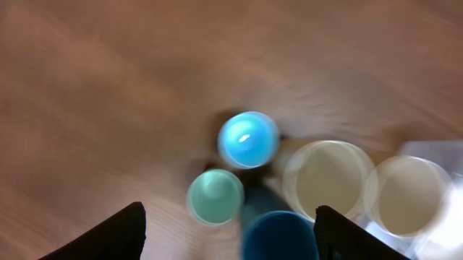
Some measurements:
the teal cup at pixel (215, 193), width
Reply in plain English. The width of the teal cup at pixel (215, 193) is 78mm.
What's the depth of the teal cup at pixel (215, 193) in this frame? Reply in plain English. The camera is separated from the teal cup at pixel (215, 193) by 347mm.
